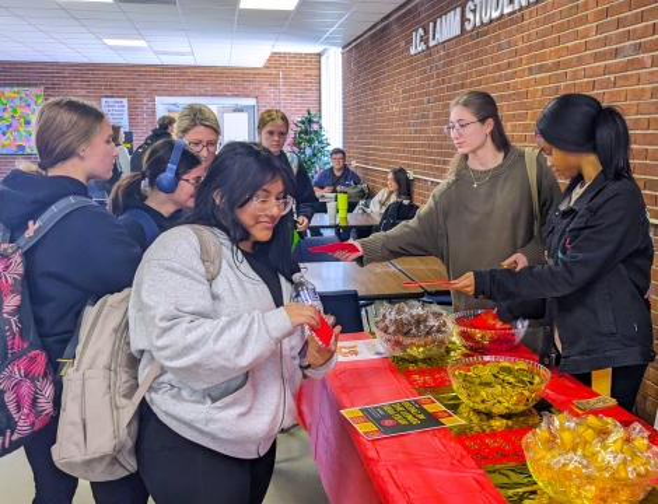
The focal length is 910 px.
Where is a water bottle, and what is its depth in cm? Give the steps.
Pixel: (315, 301)
Endpoints: (296, 273), (328, 345)
Apparent size = sqrt((328 - 296)^2 + (345 - 273)^2) = 79 px
Physical size: about 17.2 cm
Distance = focal length * physical size / apparent size = 910 * 17.2 / 79 = 198.1 cm
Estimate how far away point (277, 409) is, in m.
1.91
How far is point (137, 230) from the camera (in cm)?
241.9
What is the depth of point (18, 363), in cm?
204.6
